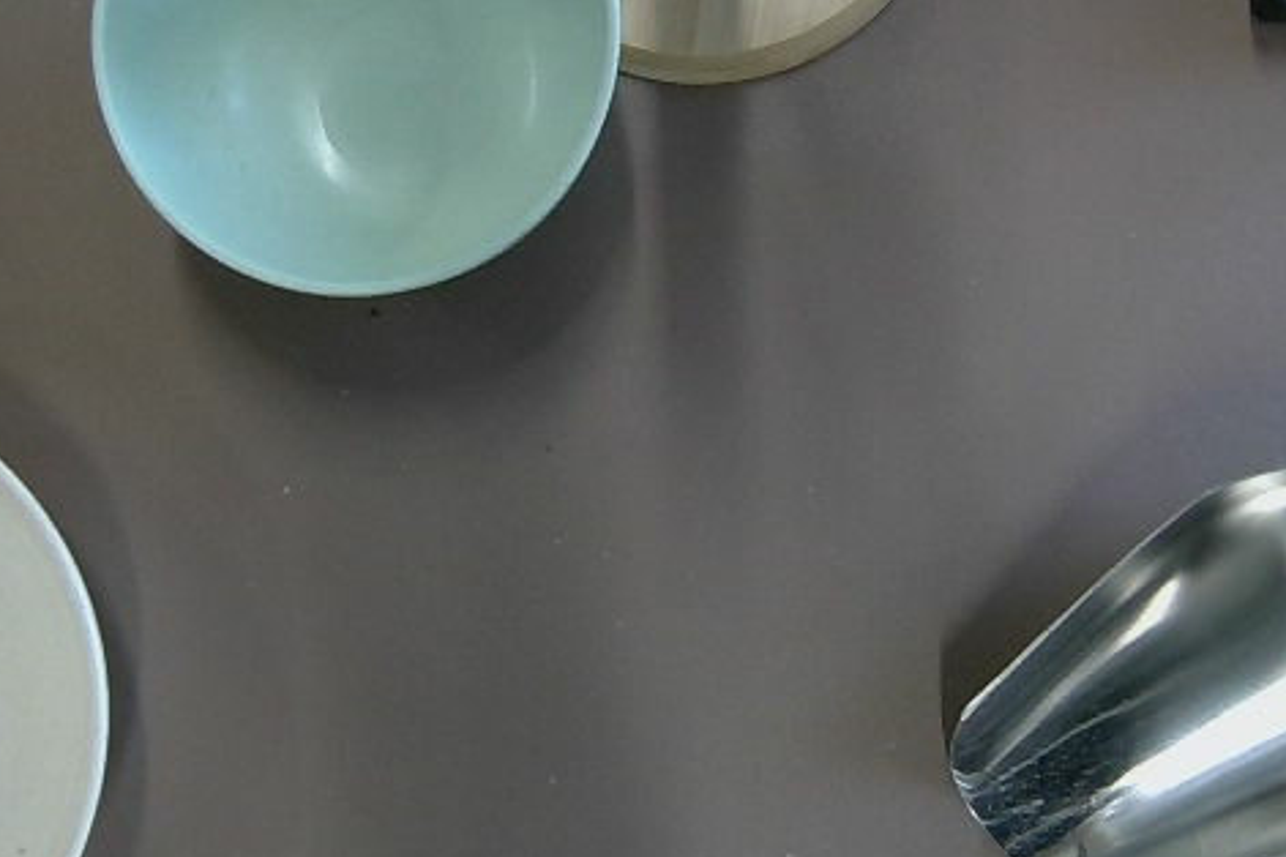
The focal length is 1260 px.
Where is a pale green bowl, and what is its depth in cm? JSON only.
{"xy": [356, 12], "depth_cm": 36.4}
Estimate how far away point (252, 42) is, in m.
0.357
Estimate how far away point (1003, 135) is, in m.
0.371
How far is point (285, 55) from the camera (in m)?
0.362
